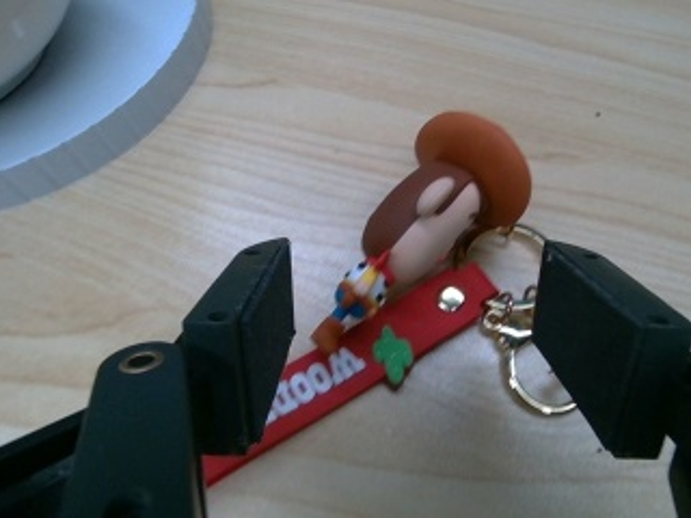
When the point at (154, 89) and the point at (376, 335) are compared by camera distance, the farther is the point at (154, 89).
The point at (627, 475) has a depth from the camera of 11.1 cm.
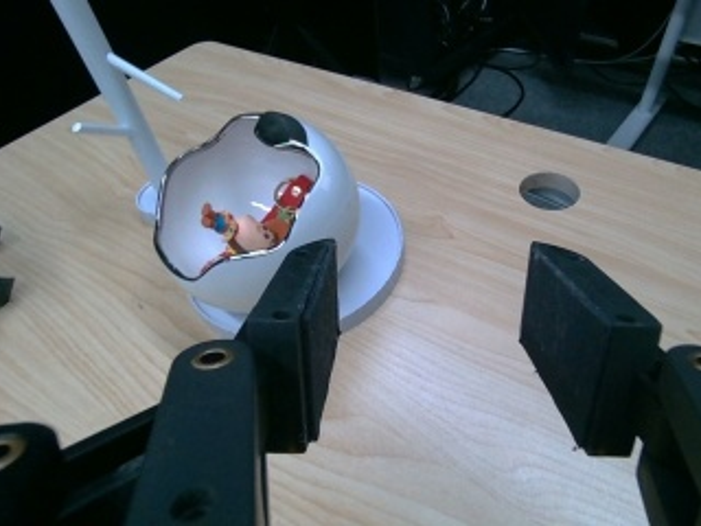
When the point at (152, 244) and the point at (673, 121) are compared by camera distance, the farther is the point at (673, 121).
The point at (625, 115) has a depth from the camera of 143.7 cm.
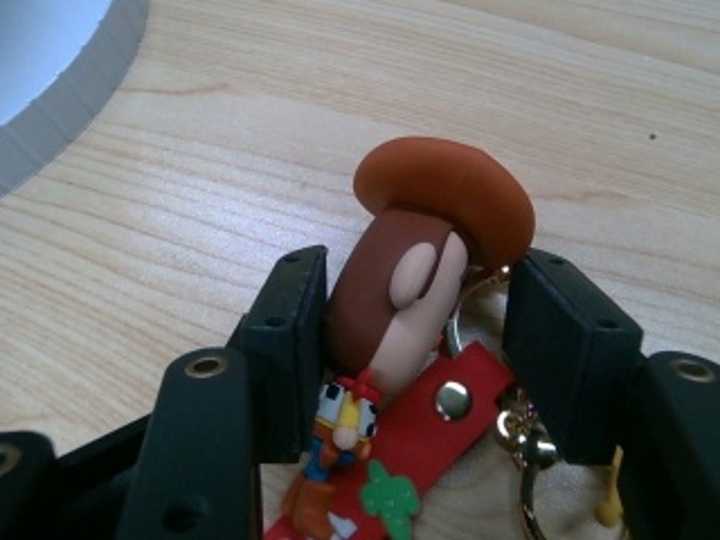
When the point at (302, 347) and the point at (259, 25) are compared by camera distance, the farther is the point at (259, 25).
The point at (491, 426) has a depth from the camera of 9.8 cm.
